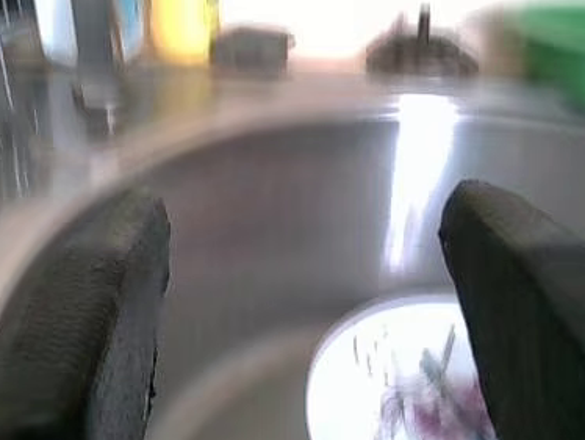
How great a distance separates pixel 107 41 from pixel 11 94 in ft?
0.278

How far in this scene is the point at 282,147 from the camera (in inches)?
14.34

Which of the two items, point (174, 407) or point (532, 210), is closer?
point (532, 210)

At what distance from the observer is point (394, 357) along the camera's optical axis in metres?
0.379

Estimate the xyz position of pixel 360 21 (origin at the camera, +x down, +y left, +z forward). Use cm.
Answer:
(-14.3, -4.9, 45.0)

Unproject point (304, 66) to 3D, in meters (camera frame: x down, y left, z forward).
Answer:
(-0.109, -0.008, 0.443)

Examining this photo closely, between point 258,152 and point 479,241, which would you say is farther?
point 258,152

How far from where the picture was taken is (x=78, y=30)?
34.0 centimetres

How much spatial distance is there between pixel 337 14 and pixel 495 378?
0.399 meters

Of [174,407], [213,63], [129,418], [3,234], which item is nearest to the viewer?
[129,418]

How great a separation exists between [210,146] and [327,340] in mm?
135

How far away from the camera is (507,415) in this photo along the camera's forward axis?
0.082 m

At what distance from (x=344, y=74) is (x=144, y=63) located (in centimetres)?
13.6

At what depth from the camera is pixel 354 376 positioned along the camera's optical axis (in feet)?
1.196

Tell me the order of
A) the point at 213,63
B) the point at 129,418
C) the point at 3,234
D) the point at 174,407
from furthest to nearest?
1. the point at 213,63
2. the point at 174,407
3. the point at 3,234
4. the point at 129,418

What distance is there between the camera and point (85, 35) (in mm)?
342

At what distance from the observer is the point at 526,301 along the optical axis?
7.4cm

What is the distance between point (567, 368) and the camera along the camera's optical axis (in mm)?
65

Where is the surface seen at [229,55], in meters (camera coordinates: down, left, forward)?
(-0.111, 0.043, 0.419)

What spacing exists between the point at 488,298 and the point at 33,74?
1.292 ft

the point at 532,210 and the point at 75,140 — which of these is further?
the point at 75,140

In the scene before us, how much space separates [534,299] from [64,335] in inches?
1.96

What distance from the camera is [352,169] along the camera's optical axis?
0.382 metres
